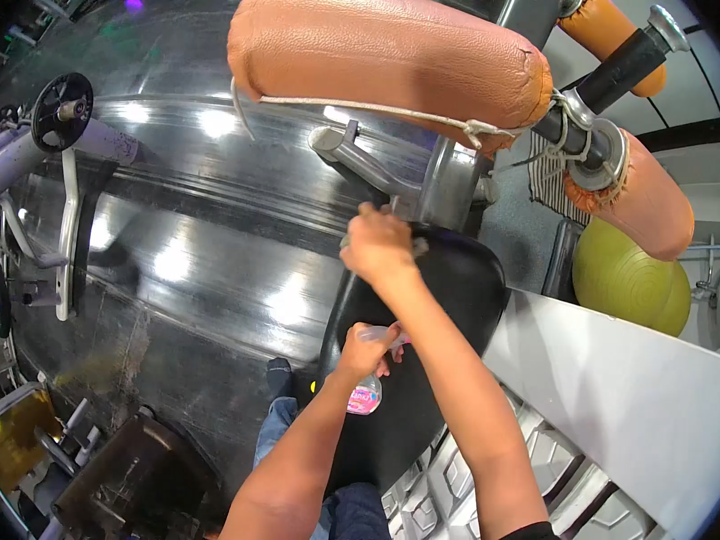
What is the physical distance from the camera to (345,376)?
14.41 inches

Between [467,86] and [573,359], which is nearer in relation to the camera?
[467,86]

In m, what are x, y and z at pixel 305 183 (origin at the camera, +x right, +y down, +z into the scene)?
(-0.186, -0.299, 0.903)

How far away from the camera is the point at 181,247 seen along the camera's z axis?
2.811 ft

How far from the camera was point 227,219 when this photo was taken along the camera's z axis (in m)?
0.882

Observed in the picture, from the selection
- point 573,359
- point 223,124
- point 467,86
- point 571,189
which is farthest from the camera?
point 223,124

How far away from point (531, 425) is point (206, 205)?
44.43 inches

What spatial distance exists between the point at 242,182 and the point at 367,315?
72.8cm

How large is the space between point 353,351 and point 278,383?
0.676m

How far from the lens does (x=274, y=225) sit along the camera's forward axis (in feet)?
2.959

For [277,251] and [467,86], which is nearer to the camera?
[467,86]

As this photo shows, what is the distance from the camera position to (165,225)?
84.7cm

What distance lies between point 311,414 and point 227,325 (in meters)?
0.773

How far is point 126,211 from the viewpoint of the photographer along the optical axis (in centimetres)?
84.0

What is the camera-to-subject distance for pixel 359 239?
340mm

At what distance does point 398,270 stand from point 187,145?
1.049 metres

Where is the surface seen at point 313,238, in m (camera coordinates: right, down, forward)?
(-0.160, -0.106, 0.934)

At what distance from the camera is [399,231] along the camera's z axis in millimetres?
337

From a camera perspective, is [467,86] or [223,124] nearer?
[467,86]

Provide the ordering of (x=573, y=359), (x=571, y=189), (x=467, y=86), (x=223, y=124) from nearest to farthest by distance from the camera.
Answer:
(x=467, y=86)
(x=571, y=189)
(x=573, y=359)
(x=223, y=124)

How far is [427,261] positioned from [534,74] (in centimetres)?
35.2

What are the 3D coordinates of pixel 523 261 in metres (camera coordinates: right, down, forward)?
(0.672, -0.037, 0.997)

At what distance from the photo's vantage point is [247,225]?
893 mm
